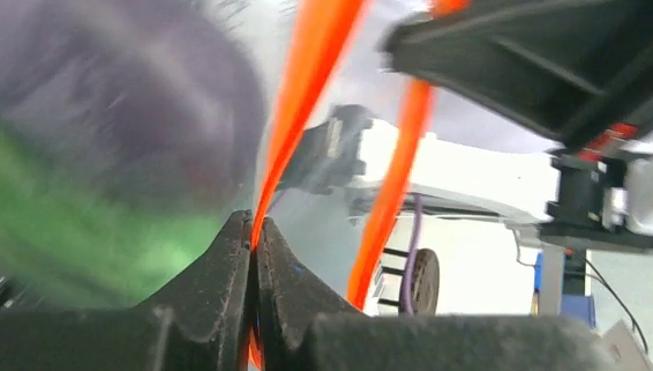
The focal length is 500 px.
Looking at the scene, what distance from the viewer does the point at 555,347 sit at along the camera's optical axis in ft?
0.115

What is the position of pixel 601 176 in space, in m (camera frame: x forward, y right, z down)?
(0.499, 0.254, -0.009)

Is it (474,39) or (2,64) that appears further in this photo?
(2,64)

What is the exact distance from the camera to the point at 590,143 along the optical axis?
0.203m

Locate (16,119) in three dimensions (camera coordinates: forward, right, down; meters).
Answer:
(0.336, -0.226, -0.048)

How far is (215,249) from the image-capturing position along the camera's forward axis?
108 mm

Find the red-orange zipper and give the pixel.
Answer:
(331, 20)

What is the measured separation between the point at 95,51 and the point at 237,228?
337 mm

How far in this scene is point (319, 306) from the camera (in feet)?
0.267

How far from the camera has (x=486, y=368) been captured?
34 mm

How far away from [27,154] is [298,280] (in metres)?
0.335

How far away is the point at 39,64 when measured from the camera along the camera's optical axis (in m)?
0.348

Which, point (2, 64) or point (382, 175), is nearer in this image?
point (2, 64)

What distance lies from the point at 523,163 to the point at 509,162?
1.3 centimetres

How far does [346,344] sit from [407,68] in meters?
0.162

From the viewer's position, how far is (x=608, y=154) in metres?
0.208

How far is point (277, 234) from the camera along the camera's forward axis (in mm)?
122

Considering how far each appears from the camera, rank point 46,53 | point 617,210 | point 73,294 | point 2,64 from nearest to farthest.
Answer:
point 2,64 < point 46,53 < point 73,294 < point 617,210
